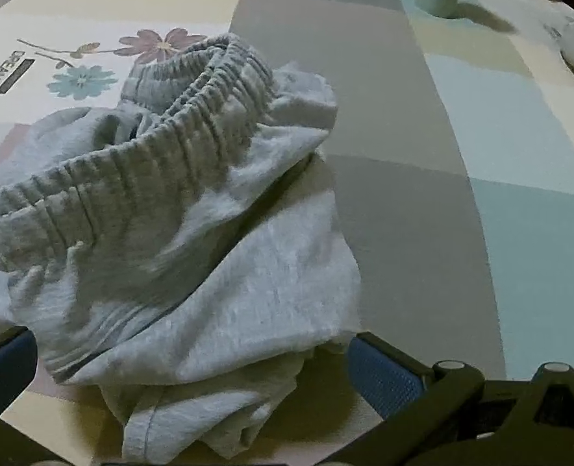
the surface at (300,226) ↔ the surface at (107,338) distance = 10 cm
camera distance difference the surface at (489,226) vs the surface at (300,226) = 14 cm
the surface at (449,109) camera depth = 48 cm
viewer distance to the surface at (107,338) = 20 cm
greater camera distance (the surface at (6,163), the surface at (537,310)) = The surface at (537,310)
viewer distance to the surface at (4,290) = 25 cm
the surface at (4,290) to the surface at (537,310) dist = 36 cm
